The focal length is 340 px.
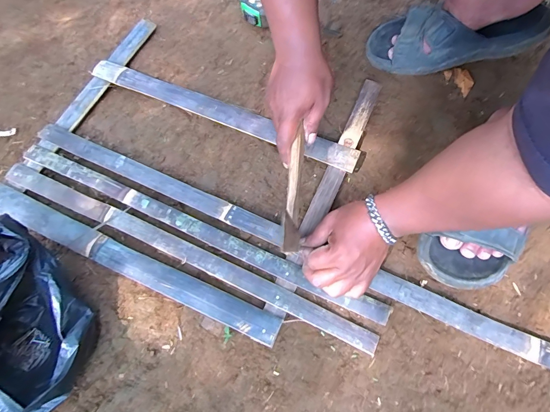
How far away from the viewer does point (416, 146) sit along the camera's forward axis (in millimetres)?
508

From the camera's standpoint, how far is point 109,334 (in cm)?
47.9

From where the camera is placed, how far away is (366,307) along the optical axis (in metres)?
0.440

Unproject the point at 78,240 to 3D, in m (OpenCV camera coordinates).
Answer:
(-0.268, 0.044, 0.509)

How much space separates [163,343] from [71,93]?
46.1 centimetres

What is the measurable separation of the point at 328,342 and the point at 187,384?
7.23 inches

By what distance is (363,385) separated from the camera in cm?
42.6

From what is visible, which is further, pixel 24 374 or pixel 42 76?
pixel 42 76

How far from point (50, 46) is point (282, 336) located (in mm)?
681

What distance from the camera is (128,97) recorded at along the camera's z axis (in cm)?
59.9

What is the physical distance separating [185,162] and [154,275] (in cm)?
17.6

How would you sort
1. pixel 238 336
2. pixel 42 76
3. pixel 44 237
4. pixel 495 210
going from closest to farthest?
pixel 495 210, pixel 238 336, pixel 44 237, pixel 42 76

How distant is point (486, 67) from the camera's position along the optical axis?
0.531 meters

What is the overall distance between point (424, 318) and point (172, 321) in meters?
0.334

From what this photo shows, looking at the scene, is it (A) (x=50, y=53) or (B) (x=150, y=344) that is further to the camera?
(A) (x=50, y=53)

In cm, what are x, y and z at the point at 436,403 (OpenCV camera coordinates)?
(19.6, 23.7, 40.6)

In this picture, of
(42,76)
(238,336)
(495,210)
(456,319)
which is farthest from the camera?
(42,76)

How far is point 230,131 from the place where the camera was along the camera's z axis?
1.819ft

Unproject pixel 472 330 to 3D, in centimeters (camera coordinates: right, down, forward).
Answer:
(24.9, 15.6, 41.0)

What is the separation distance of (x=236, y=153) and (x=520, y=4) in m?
0.472

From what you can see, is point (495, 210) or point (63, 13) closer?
point (495, 210)

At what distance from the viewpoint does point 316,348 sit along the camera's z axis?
444 mm

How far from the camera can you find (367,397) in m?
0.422
